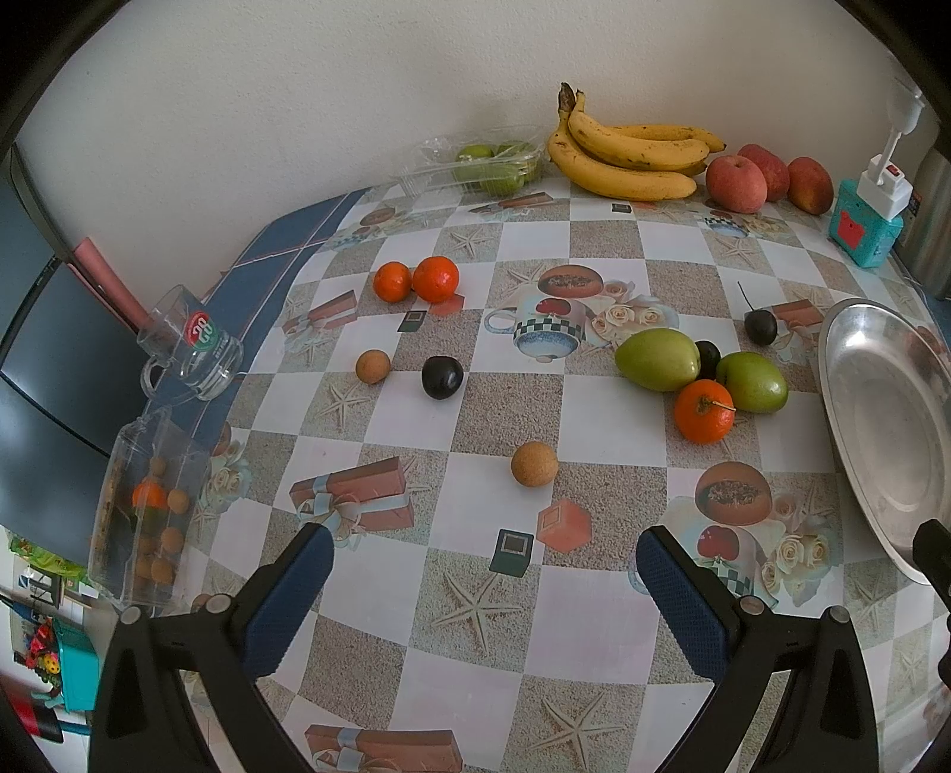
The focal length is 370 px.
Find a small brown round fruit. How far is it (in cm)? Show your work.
Location: (533, 462)
Edge pixels: (510, 463), (558, 463)
Apparent size = 558 - 510 = 48 px
Actual size ≈ 2.5 cm
Depth = focal length · actual size / apparent size = 370 · 2.5 / 48 = 19.3 cm
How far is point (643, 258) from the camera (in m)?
0.269
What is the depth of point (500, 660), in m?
0.161
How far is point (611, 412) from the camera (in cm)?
21.5
